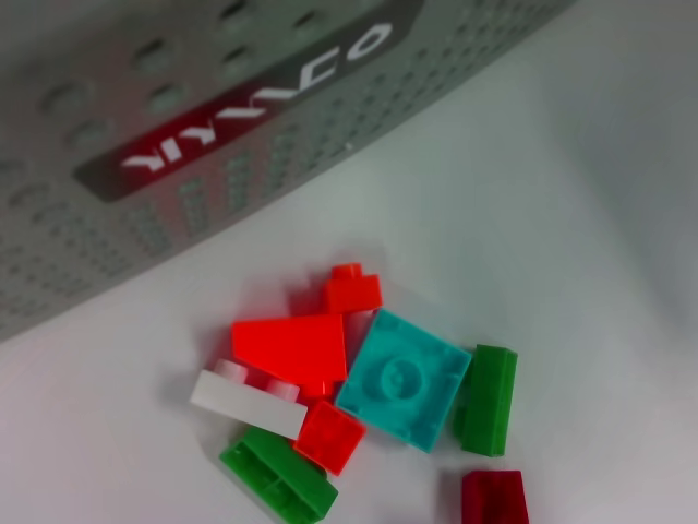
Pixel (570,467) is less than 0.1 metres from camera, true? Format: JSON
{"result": false}
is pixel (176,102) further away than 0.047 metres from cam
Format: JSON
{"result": true}
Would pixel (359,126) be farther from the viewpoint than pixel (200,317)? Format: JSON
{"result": false}
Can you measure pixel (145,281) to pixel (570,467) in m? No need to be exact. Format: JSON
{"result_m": 0.14}
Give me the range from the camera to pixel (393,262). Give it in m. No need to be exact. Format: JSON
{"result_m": 0.21}
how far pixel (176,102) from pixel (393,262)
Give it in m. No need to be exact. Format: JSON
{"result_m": 0.13}
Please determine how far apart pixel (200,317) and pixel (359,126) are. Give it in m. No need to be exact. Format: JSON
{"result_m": 0.08}
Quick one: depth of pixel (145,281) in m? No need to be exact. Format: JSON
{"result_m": 0.19}
